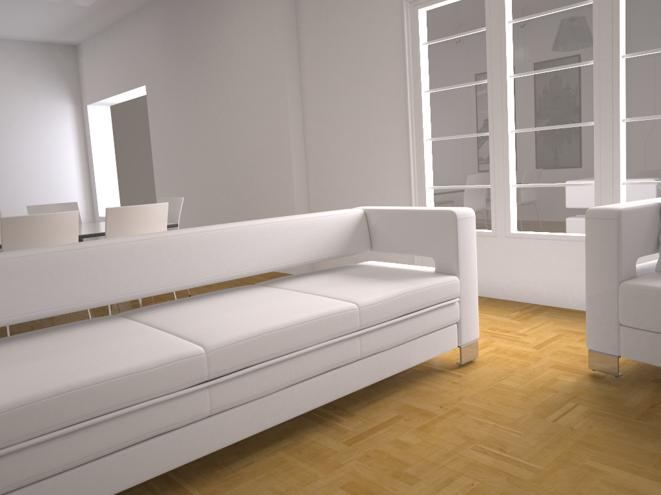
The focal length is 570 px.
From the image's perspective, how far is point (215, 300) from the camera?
2.66 m

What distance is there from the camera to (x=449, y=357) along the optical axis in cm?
324

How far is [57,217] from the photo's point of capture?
12.4ft

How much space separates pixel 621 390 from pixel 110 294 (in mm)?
2324

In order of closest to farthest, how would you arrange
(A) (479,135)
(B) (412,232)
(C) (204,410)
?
(C) (204,410) → (B) (412,232) → (A) (479,135)

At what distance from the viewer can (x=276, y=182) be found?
6.18m

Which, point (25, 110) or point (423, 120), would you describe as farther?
point (25, 110)

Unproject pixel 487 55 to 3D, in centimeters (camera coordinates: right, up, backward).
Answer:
(119, 137, -435)

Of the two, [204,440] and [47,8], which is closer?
[204,440]

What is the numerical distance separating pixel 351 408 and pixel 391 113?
314 cm

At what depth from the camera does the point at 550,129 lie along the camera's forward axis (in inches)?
161

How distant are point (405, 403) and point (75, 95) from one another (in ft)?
30.6

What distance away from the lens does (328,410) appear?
2.63 meters

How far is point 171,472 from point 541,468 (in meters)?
1.35

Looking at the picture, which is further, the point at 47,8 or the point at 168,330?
the point at 47,8

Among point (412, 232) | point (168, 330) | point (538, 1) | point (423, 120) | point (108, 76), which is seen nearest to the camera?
point (168, 330)

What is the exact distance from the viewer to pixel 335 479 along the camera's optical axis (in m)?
2.04

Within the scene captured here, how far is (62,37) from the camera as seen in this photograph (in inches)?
366

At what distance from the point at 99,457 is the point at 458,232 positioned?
6.42 ft

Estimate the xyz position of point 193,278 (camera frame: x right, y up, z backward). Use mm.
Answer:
(-628, -198, -2621)

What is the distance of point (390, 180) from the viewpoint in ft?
17.1

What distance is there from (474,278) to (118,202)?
8.63m

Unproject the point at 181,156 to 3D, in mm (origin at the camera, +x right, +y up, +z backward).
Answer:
(-1999, 1053, -7658)
